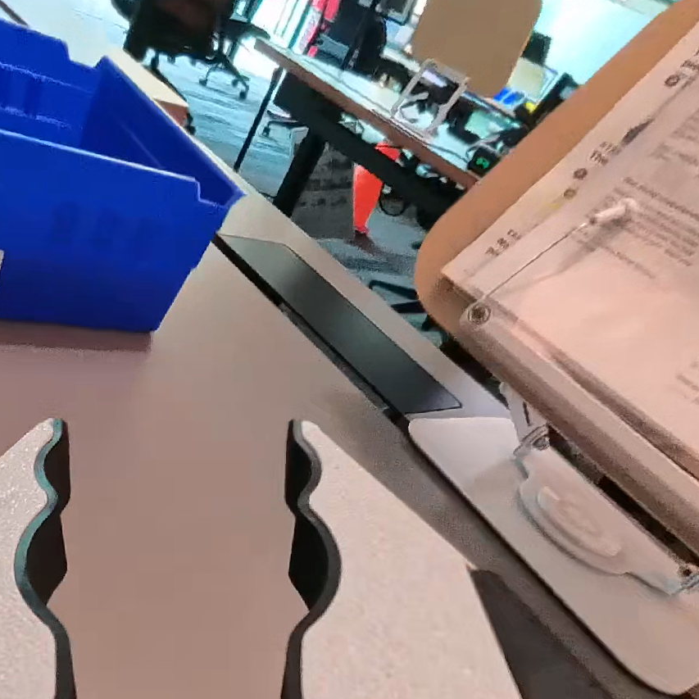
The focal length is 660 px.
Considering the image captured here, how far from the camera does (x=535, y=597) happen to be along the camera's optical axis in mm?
404

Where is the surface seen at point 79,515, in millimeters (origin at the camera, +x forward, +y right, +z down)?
(258, -116, 70)

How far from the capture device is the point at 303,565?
0.103 m

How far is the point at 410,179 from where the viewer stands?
6.718 feet

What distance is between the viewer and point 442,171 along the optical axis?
1.895 metres

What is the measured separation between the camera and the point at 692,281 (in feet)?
1.300

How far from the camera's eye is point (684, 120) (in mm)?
436

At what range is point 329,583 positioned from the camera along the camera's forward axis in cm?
8.8

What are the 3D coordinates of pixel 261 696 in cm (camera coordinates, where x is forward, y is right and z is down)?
(23.4, -3.3, 13.3)

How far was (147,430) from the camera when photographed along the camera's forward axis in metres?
0.333

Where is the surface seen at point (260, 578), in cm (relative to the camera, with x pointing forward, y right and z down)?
(28.9, -4.1, 10.4)

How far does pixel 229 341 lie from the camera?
1.544 feet
